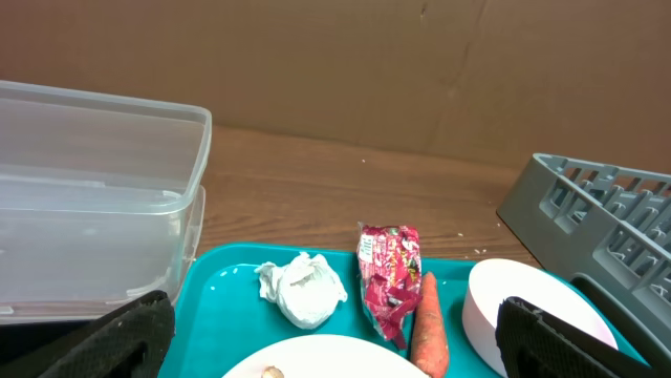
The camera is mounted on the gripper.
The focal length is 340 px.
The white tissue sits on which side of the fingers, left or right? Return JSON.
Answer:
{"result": "left"}
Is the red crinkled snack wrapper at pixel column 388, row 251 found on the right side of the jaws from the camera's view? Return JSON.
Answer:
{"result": true}
